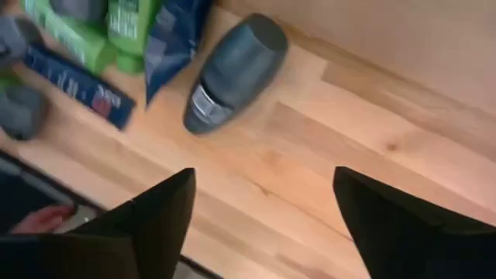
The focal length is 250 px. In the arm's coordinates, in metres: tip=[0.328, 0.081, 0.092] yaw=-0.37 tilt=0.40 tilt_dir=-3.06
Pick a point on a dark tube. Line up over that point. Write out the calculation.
Dark tube: at (74, 77)
Going straight down, the gripper lands at: (307, 99)
Offset right in the image ≈ -0.214 m
Offset up in the image ≈ 0.002 m
Image right, in the arm's axes = (cos(yaw), sin(yaw)) = (cos(-0.37), sin(-0.37)) = (0.932, -0.362)
Image up, in the arm's axes = (-sin(yaw), cos(yaw)) = (0.362, 0.932)
Move = offset right × image right + offset up × image up = -0.214 × (0.932, -0.362) + 0.002 × (0.362, 0.932) = (-0.199, 0.079) m
New position = tip + move = (0.328, 0.081) + (-0.199, 0.079) = (0.129, 0.160) m
Length of the move = √((-0.199)² + 0.079²) = 0.214 m
Lined up to begin with (within 0.02 m)? 0.214 ≥ 0.02, so no
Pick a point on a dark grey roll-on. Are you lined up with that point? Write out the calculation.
Dark grey roll-on: at (232, 70)
Going straight down, the gripper lands at: (307, 99)
Offset right in the image ≈ -0.043 m
Offset up in the image ≈ 0.028 m
Image right, in the arm's axes = (cos(yaw), sin(yaw)) = (cos(-0.37), sin(-0.37)) = (0.932, -0.362)
Image up, in the arm's axes = (-sin(yaw), cos(yaw)) = (0.362, 0.932)
Move = offset right × image right + offset up × image up = -0.043 × (0.932, -0.362) + 0.028 × (0.362, 0.932) = (-0.030, 0.042) m
New position = tip + move = (0.328, 0.081) + (-0.030, 0.042) = (0.298, 0.123) m
Length of the move = √((-0.030)² + 0.042²) = 0.052 m
Lined up (within 0.02 m)? 0.052 ≥ 0.02, so no
